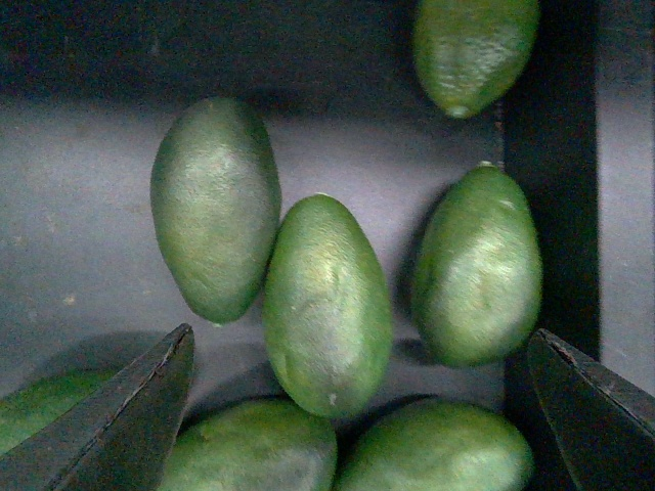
The surface at (228, 126) appears at a camera distance of 16 cm.
The surface at (153, 26) appears at a camera distance of 21 cm.
The surface at (321, 300) appears at a camera distance of 16 cm.
